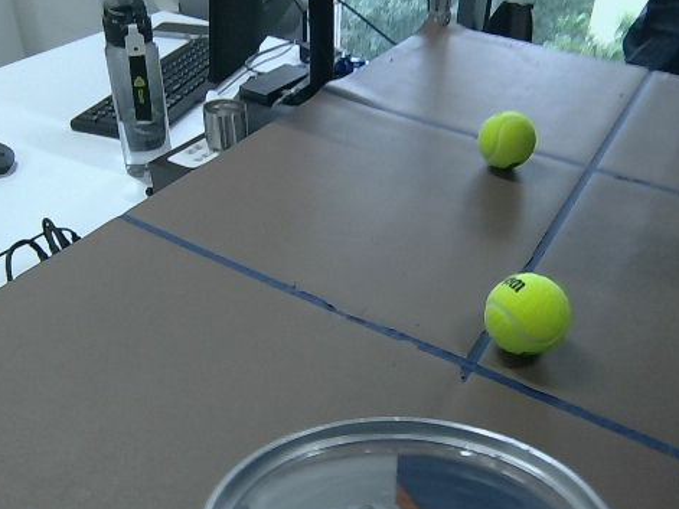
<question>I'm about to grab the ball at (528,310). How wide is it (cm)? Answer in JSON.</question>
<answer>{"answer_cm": 6.7}</answer>
